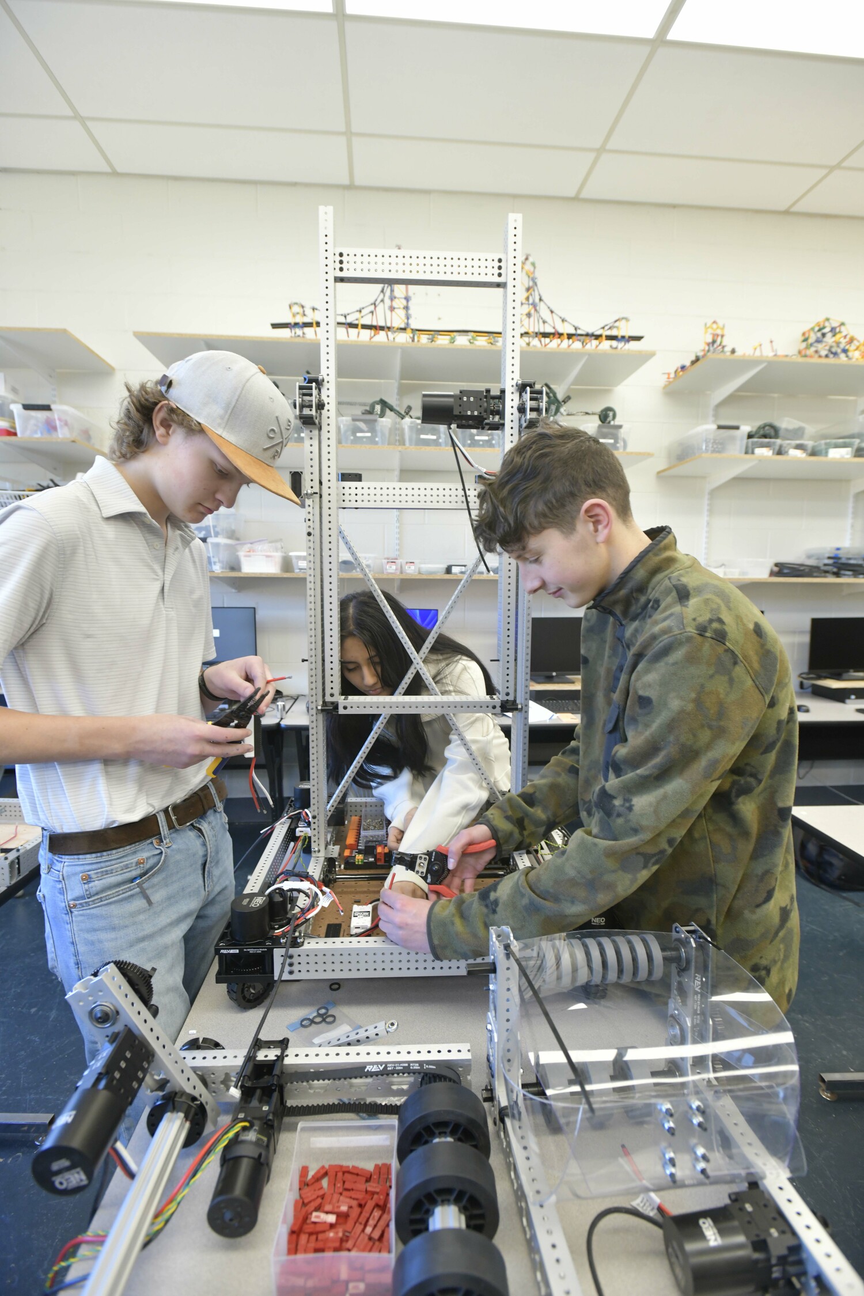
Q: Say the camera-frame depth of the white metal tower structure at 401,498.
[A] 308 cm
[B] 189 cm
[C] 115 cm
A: [C]
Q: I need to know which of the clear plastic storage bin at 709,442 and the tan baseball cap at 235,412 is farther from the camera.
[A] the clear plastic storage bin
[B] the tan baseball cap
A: [A]
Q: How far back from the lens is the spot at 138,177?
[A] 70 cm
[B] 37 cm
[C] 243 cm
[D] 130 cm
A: [C]
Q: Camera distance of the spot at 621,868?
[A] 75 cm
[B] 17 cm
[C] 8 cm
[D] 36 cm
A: [A]
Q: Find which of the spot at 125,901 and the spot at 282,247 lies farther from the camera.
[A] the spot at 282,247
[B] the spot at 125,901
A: [A]
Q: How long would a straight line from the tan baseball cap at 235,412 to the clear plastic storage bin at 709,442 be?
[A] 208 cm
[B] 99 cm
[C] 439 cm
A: [A]
